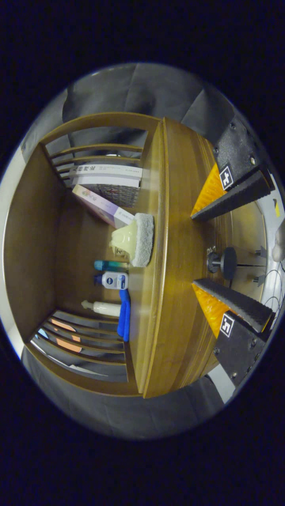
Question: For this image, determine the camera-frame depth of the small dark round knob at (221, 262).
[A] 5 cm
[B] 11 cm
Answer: [B]

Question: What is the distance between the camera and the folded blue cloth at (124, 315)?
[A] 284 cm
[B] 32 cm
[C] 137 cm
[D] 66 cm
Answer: [B]

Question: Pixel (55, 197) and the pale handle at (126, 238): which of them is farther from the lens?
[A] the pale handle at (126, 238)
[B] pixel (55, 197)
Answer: [B]

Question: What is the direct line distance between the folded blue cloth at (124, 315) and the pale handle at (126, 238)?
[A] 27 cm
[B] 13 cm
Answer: [A]

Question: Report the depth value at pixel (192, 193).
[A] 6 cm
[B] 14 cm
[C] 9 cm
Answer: [B]

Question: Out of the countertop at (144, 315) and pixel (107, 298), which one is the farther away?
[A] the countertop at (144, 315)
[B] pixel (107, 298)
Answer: [B]

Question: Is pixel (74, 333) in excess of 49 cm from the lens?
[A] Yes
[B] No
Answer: [B]

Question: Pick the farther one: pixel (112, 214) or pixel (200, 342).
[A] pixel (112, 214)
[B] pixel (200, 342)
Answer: [A]

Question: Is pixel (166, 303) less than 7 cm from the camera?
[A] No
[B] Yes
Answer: [A]

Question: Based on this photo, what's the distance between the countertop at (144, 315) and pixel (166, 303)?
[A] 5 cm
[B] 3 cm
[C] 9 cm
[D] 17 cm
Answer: [A]

